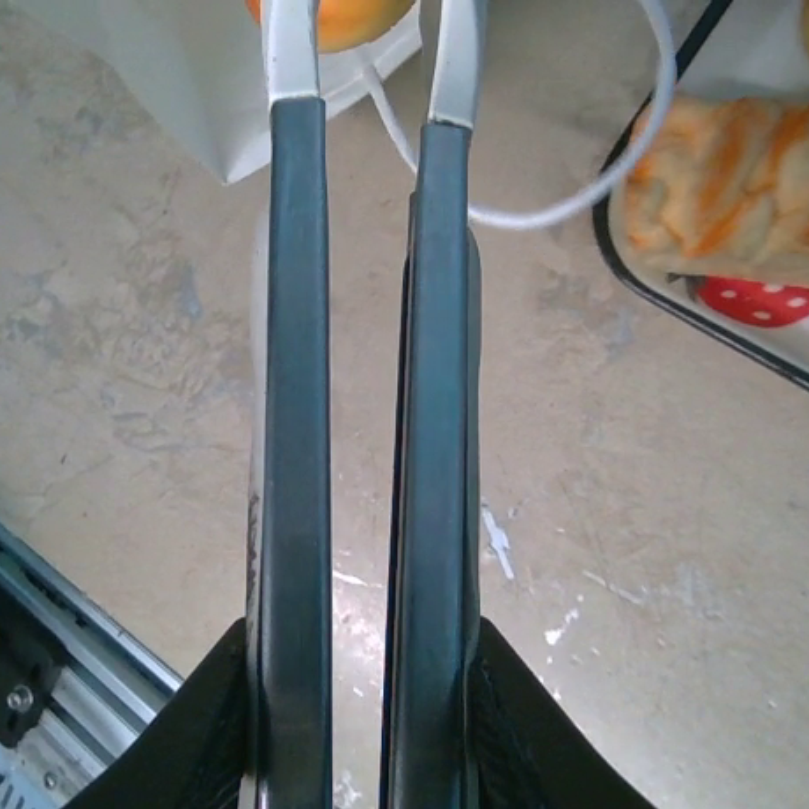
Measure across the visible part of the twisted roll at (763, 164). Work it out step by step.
True size ≈ 6.2 cm
Edges: (763, 99), (763, 282)
Size in pixels = 282 - 99 = 183 px
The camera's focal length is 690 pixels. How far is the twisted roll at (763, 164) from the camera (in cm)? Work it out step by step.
Distance = focal length × true size / size in pixels = 690 × 6.2 / 183 = 23.4 cm
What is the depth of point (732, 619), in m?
0.265
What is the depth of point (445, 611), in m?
0.077
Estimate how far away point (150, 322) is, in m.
0.392
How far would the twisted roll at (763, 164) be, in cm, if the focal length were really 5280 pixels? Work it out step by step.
Distance = focal length × true size / size in pixels = 5280 × 6.2 / 183 = 178.9 cm
